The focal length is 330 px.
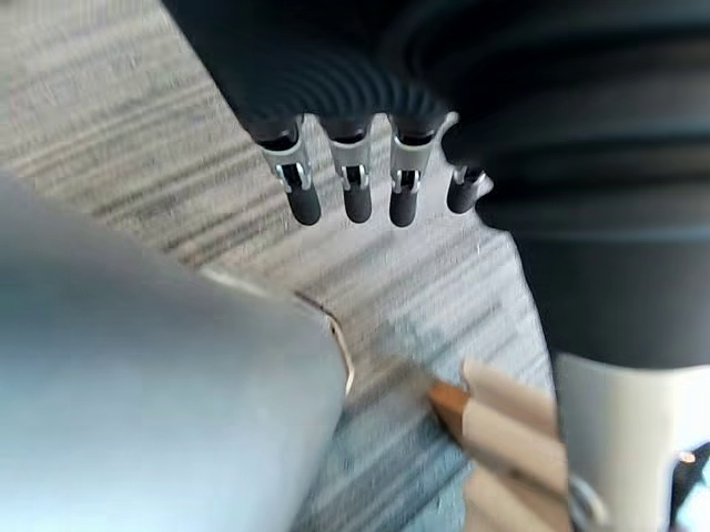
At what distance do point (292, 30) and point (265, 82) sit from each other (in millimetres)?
17

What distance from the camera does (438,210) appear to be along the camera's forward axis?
0.626 meters

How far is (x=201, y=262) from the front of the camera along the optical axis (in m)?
0.486

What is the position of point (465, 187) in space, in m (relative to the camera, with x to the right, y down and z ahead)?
(0.048, -0.042, 0.159)

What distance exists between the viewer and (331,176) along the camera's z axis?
55.5 cm

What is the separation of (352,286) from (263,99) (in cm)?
48.7

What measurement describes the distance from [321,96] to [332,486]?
59.4 cm

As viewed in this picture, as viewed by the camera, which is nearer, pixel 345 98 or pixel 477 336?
pixel 345 98

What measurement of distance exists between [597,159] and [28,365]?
0.547 ft

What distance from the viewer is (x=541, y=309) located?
0.226ft

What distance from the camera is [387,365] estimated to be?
0.576m

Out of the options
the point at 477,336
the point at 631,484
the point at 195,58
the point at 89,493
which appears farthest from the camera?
the point at 477,336

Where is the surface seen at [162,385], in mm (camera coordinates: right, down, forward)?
(-81, 44, 135)

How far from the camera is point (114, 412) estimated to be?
12.0cm

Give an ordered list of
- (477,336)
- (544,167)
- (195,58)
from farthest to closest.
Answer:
1. (477,336)
2. (195,58)
3. (544,167)

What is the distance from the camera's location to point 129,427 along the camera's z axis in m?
0.121

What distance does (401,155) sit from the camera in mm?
137

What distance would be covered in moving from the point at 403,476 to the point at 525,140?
634 millimetres

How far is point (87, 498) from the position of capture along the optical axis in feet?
0.350

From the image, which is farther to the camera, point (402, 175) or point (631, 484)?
point (402, 175)

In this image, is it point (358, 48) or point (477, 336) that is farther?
point (477, 336)

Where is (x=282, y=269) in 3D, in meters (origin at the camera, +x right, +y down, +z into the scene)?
(-0.129, -0.010, 0.525)
